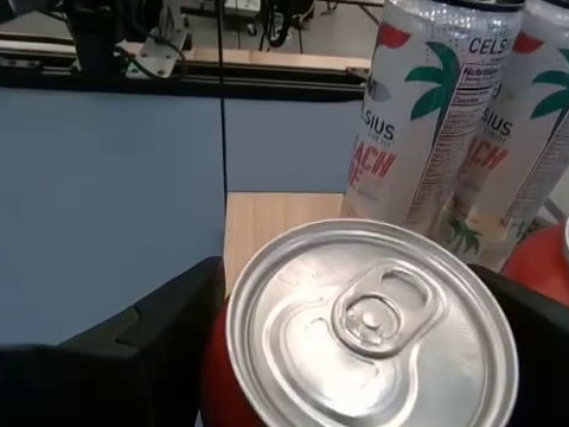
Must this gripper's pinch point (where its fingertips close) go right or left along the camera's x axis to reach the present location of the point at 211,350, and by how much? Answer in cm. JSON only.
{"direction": "left", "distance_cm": 3.3}

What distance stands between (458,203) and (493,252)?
0.043 m

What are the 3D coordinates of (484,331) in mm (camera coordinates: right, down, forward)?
(39, 23, 72)

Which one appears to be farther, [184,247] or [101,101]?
[101,101]

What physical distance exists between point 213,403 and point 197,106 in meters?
0.458

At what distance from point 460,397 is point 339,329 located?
0.078 feet

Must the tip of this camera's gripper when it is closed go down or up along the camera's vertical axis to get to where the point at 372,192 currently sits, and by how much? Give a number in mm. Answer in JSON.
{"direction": "up", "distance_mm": 30}

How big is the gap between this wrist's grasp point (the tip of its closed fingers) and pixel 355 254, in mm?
25

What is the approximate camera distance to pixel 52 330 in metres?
0.251

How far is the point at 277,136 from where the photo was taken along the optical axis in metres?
0.446

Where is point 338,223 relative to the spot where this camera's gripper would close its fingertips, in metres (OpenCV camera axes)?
(-0.006, -0.017, -0.020)

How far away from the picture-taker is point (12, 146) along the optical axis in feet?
1.290

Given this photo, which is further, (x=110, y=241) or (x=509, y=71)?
(x=110, y=241)

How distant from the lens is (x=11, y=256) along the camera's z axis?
29.2 centimetres

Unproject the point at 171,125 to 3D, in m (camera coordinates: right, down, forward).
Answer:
(-0.128, -0.101, 0.448)

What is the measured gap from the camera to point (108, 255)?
0.300 metres

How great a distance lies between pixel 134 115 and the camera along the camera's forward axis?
1.498 feet

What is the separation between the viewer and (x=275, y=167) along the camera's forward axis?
399 mm

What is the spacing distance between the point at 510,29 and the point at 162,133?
1.201ft

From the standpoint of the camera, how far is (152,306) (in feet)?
0.250

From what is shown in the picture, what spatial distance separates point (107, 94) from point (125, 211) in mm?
226

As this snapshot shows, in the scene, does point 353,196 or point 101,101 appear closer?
point 353,196

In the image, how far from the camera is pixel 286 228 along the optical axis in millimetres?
268

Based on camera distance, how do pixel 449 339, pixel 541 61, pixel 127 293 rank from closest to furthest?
pixel 449 339, pixel 541 61, pixel 127 293

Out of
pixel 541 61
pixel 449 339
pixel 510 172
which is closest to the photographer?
pixel 449 339

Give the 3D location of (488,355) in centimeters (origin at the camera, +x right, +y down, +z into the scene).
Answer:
(3.8, 2.7, 6.9)

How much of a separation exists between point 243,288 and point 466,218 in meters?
0.189
